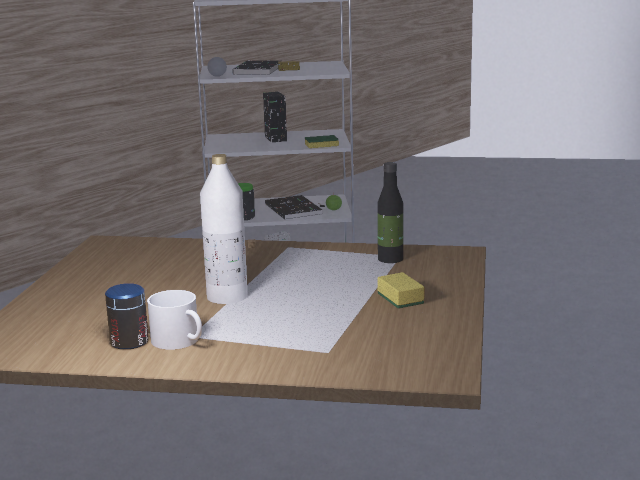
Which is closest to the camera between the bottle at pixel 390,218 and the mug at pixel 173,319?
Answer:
In the comparison between the bottle at pixel 390,218 and the mug at pixel 173,319, the closer to the camera is the mug.
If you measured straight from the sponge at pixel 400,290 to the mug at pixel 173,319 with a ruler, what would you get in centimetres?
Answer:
In the real scene, the sponge at pixel 400,290 and the mug at pixel 173,319 are separated by 48 cm, point to point.
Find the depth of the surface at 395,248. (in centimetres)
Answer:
The scene depth at the surface at 395,248 is 234 cm.
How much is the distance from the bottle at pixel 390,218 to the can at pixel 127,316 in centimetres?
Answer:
The straight-line distance between the bottle at pixel 390,218 and the can at pixel 127,316 is 69 cm.
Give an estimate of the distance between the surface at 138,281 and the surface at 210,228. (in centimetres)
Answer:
The direct distance between the surface at 138,281 and the surface at 210,228 works out to 29 cm.
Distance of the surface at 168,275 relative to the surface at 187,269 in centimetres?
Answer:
Going straight from the surface at 187,269 to the surface at 168,275 covers 5 cm.
